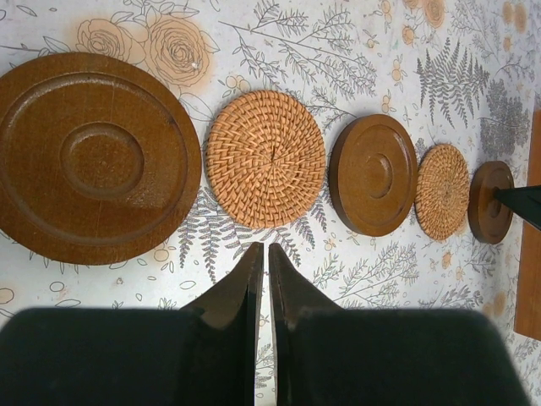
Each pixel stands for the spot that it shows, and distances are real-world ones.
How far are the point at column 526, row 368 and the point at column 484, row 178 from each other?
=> Just about 15.2 inches.
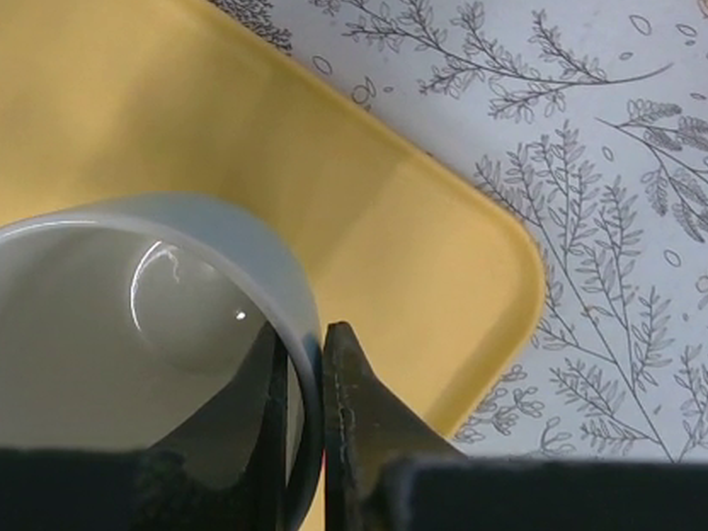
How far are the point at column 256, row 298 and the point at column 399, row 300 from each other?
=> Just about 5.3 inches.
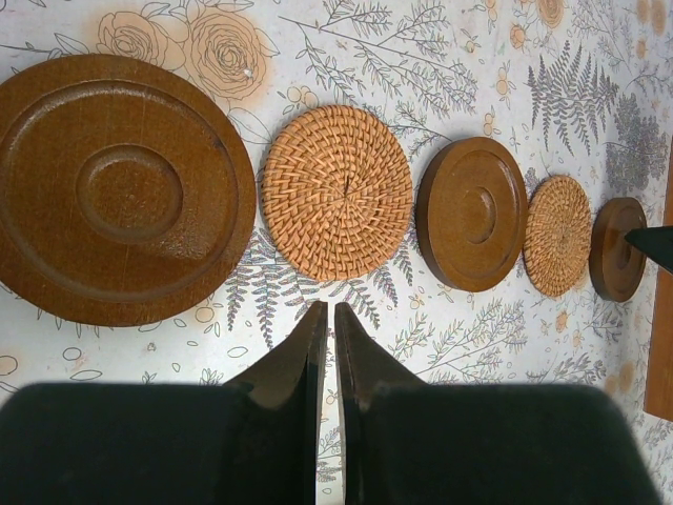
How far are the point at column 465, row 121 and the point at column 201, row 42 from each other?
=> Just about 7.2 inches.
